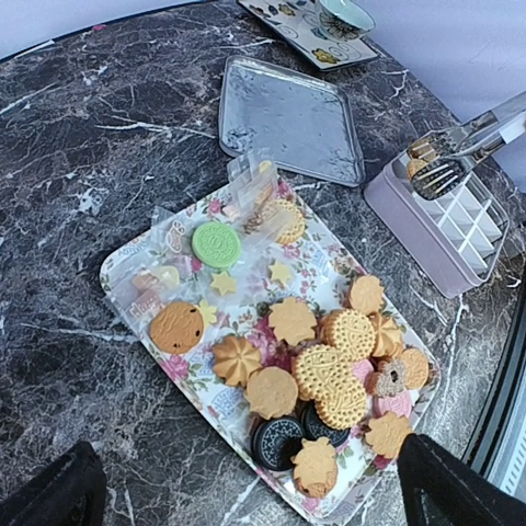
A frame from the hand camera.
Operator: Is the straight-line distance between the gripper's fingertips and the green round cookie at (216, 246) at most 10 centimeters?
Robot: no
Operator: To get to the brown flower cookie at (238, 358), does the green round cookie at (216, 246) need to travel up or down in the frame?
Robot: down
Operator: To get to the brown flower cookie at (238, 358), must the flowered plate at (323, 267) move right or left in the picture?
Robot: left
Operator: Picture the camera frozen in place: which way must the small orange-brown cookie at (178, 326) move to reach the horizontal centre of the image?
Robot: right
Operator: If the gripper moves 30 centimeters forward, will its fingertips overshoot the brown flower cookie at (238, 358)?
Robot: yes
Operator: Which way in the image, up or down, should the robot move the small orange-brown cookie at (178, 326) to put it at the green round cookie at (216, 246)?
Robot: up
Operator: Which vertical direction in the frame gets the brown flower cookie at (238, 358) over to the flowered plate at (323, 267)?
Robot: up
